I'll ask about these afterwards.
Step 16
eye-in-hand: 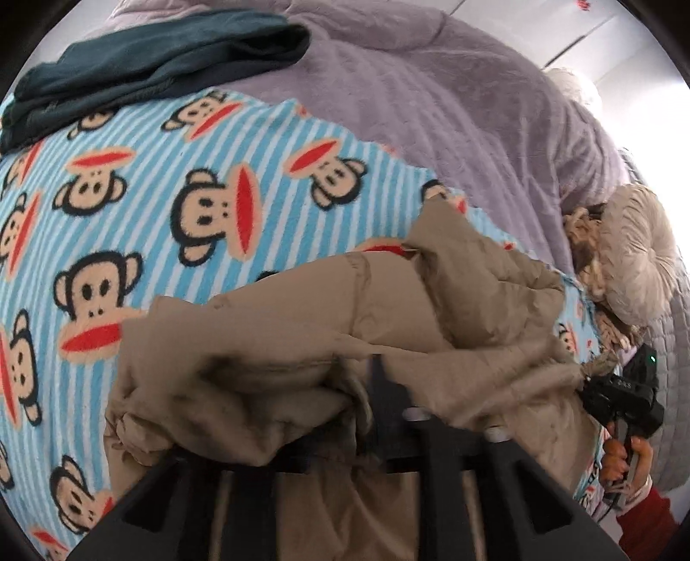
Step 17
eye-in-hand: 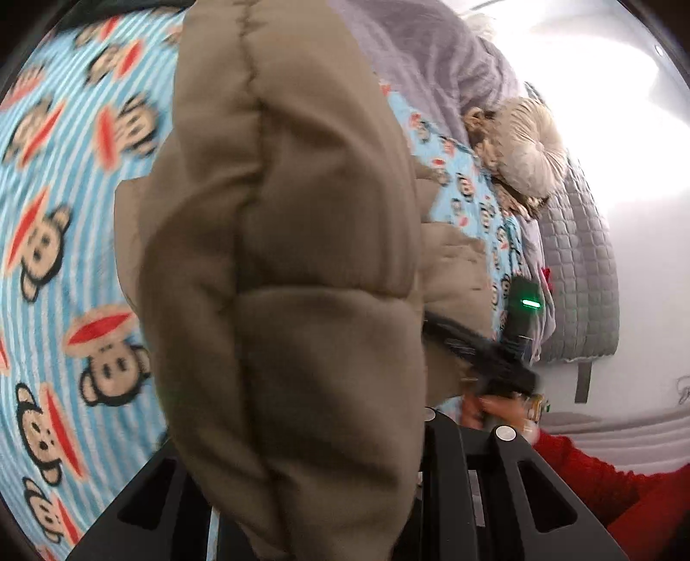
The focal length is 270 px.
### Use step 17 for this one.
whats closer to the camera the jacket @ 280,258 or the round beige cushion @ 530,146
It's the jacket.

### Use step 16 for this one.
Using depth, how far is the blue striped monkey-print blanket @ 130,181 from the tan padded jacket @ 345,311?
It comes to 19.9 centimeters.

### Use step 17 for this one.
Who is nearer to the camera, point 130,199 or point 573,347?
Point 130,199 is closer.

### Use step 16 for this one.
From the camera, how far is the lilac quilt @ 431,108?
It's about 37.8 centimeters away.

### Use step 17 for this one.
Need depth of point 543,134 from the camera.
It's roughly 62.7 centimeters from the lens.

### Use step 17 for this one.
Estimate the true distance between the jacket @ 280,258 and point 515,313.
Around 23.9 centimeters, point to point.

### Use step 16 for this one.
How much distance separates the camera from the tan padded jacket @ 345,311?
16.3 centimeters, roughly.

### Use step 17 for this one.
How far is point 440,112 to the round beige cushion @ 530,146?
Estimated: 35.1 centimeters.

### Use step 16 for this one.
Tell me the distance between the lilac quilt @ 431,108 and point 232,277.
About 45.0 centimeters apart.

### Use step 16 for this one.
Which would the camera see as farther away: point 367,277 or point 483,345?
That would be point 483,345.

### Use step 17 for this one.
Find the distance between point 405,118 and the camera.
It's 48.5 centimeters away.

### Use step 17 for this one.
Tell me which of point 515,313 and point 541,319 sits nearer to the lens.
That would be point 515,313.

